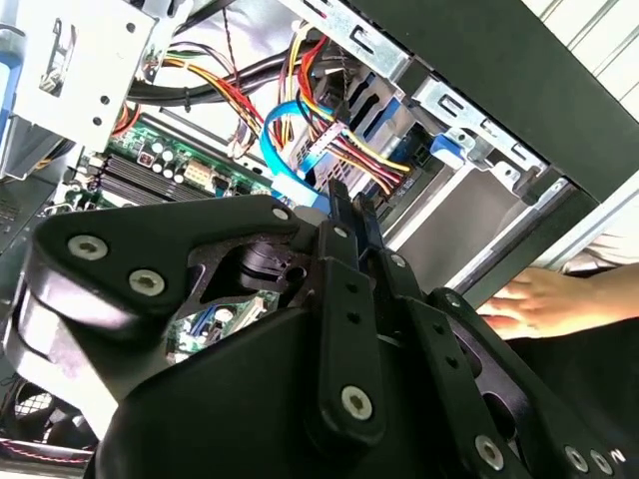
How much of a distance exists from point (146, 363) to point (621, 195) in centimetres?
51.2

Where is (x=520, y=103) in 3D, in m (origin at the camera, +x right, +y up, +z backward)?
(0.085, 0.056, -0.164)

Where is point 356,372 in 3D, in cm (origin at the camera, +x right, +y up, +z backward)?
(0.7, -2.4, -7.1)

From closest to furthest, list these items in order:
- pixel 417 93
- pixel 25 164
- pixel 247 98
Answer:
pixel 417 93 → pixel 25 164 → pixel 247 98

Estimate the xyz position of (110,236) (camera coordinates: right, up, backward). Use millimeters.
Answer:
(-40, 0, -75)

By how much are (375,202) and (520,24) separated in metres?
0.099

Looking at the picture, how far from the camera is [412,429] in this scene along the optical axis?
74 mm

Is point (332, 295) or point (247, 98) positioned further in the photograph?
point (247, 98)

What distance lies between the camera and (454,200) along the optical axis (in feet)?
0.945

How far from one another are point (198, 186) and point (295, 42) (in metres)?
0.157

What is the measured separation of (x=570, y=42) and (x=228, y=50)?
0.279m

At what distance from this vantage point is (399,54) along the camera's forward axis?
0.496ft

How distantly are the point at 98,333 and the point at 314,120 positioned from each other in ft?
0.437

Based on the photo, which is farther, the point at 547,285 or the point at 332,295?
the point at 547,285

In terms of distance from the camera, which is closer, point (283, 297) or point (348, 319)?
point (348, 319)

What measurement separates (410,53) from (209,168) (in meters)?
0.219

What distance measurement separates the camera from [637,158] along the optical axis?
0.187 m

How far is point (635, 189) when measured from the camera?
0.423m

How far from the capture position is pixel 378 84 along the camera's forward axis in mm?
248

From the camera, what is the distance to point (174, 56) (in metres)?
0.271

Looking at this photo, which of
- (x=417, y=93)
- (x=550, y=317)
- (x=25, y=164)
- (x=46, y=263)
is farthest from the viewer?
(x=550, y=317)

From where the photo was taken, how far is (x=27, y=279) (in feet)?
0.223

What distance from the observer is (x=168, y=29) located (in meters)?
0.230
